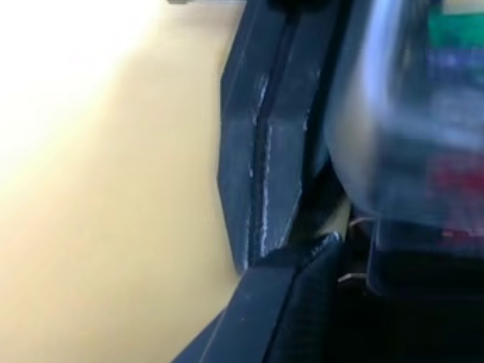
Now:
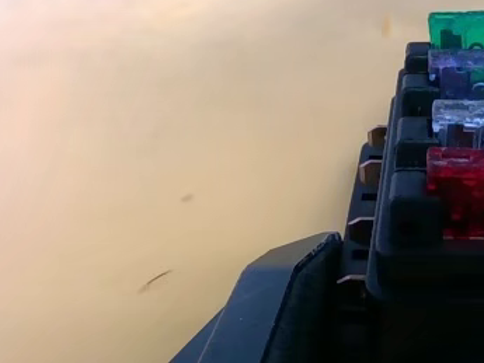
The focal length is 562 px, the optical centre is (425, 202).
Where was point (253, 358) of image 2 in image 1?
on the gripper
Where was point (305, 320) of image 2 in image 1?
on the gripper
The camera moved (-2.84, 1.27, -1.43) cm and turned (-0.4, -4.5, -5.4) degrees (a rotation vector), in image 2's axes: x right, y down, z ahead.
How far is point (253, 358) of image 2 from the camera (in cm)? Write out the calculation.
In image 1: it moves with the camera, so can't triangulate
Estimated depth ≈ 6.1 cm
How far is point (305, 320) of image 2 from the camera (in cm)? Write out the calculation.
In image 1: it moves with the camera, so can't triangulate
Estimated depth ≈ 7.5 cm
